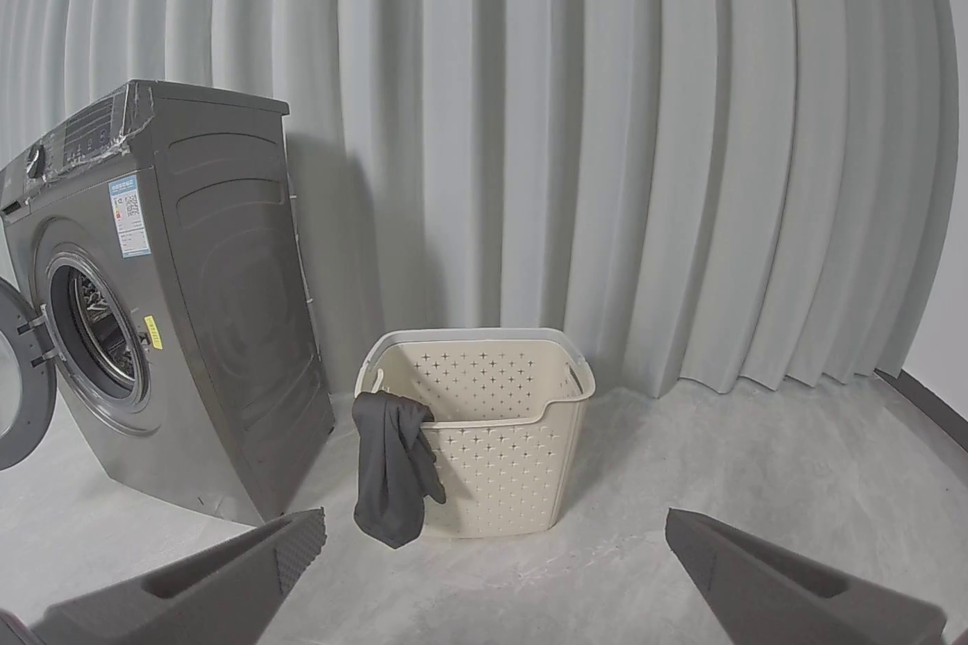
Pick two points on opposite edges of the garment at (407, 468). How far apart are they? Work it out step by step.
True span ≈ 11.8 cm
Opposite edges: (357, 470), (436, 468)
Apparent span = √((436 - 357)² + (470 - 468)²) = 79 px
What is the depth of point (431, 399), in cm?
79.2
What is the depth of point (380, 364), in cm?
67.5
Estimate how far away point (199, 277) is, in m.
0.464
